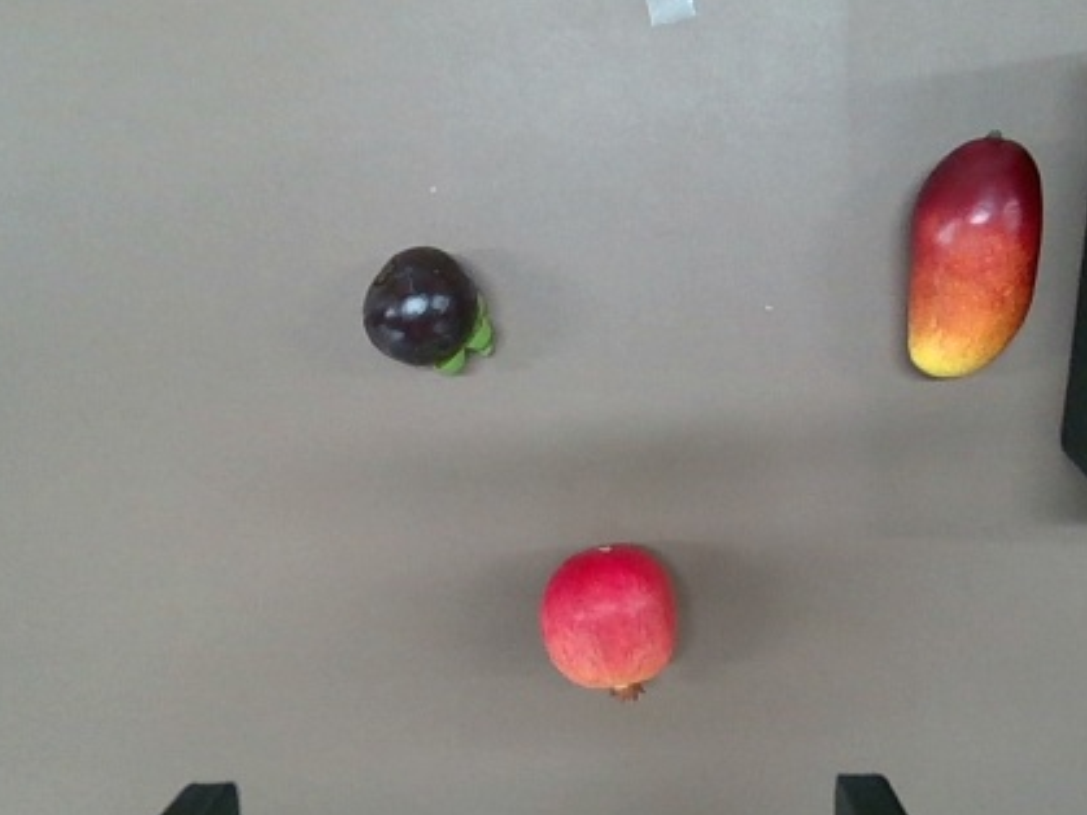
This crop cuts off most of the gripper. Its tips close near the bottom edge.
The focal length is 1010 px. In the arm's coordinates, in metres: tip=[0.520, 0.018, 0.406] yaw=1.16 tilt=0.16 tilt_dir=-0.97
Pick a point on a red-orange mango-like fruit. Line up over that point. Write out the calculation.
Red-orange mango-like fruit: pixel (976, 221)
Where the gripper would land: (649, 370)
Error right in the picture ~ 0.161 m
Error up in the picture ~ 0.080 m
Picture right, in the arm's axes = (cos(yaw), sin(yaw)) = (cos(1.16), sin(1.16)) = (0.399, 0.917)
Picture up, in the arm's axes = (-sin(yaw), cos(yaw)) = (-0.917, 0.399)
Move = error right * picture right + error up * picture up = 0.161 * (0.399, 0.917) + 0.080 * (-0.917, 0.399) = (-0.009, 0.180) m
New position = tip + move = (0.520, 0.018) + (-0.009, 0.180) = (0.511, 0.198) m
Length of the move = sqrt((-0.009)**2 + 0.180**2) = 0.180 m
Lined up to begin with (within 0.02 m)? 0.180 >= 0.02, so no
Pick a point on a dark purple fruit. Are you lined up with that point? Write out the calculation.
Dark purple fruit: pixel (424, 304)
Where the gripper would land: (649, 370)
Error right in the picture ~ -0.111 m
Error up in the picture ~ 0.044 m
Picture right, in the arm's axes = (cos(yaw), sin(yaw)) = (cos(1.16), sin(1.16)) = (0.399, 0.917)
Picture up, in the arm's axes = (-sin(yaw), cos(yaw)) = (-0.917, 0.399)
Move = error right * picture right + error up * picture up = -0.111 * (0.399, 0.917) + 0.044 * (-0.917, 0.399) = (-0.085, -0.084) m
New position = tip + move = (0.520, 0.018) + (-0.085, -0.084) = (0.435, -0.066) m
Length of the move = sqrt((-0.085)**2 + (-0.084)**2) = 0.120 m
Lined up (within 0.02 m)? 0.120 >= 0.02, so no
